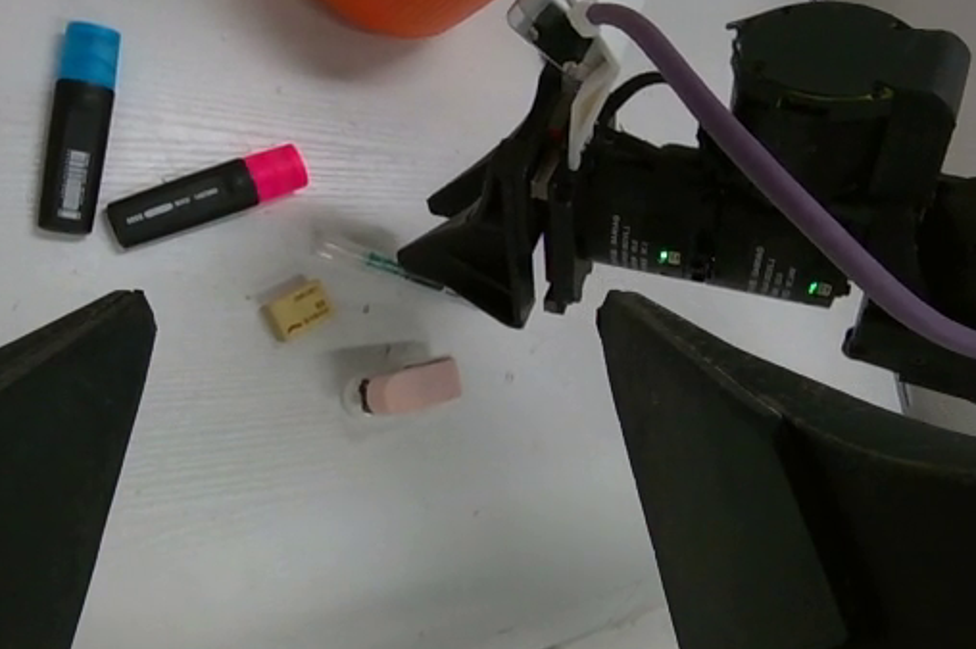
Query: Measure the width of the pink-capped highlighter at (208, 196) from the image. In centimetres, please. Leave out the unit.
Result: 2.6
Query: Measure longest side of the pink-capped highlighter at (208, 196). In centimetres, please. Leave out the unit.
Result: 10.6
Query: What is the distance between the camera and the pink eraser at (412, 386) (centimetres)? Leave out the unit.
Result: 39.3
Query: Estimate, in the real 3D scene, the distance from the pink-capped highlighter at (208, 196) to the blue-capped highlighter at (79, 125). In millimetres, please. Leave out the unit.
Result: 69
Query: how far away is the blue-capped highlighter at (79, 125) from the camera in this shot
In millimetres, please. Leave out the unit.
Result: 354
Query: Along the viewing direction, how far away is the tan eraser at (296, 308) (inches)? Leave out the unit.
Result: 15.6
